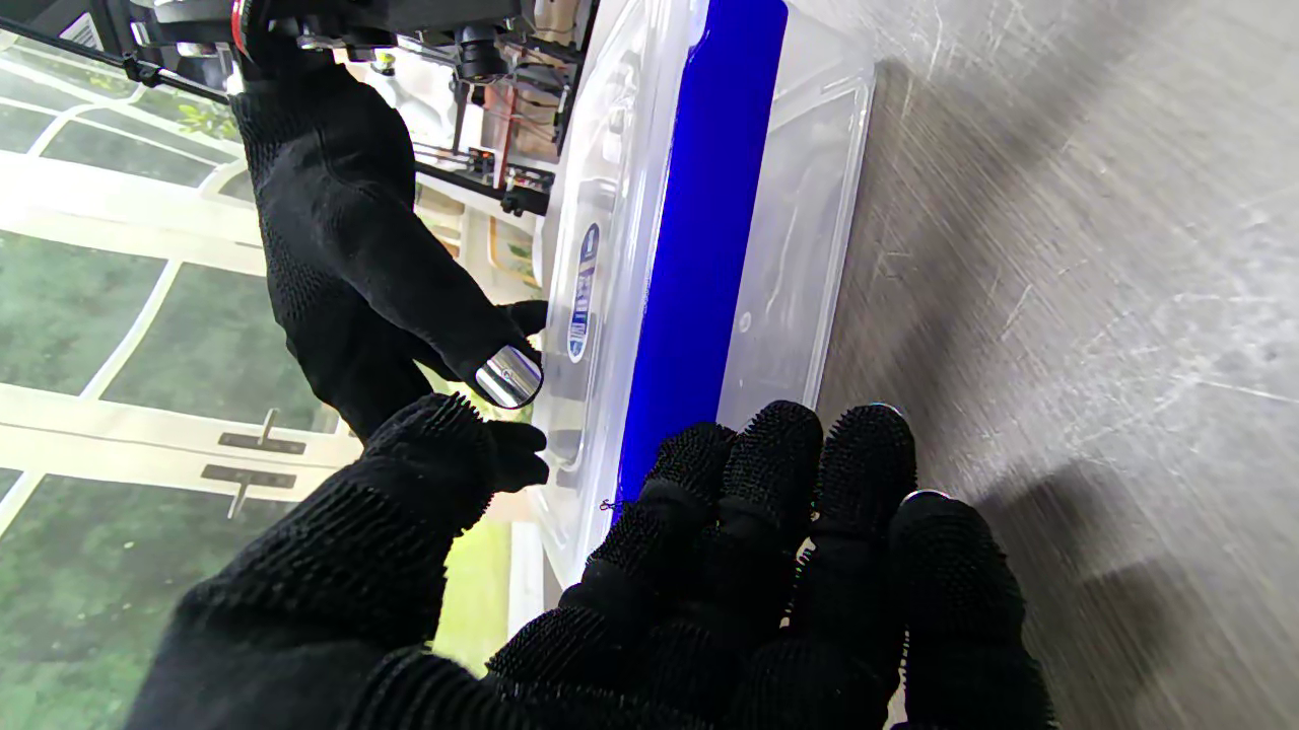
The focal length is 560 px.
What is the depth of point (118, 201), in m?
0.648
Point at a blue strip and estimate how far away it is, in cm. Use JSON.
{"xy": [728, 79], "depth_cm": 13.3}
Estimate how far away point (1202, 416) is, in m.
0.086
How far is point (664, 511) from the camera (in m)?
0.113
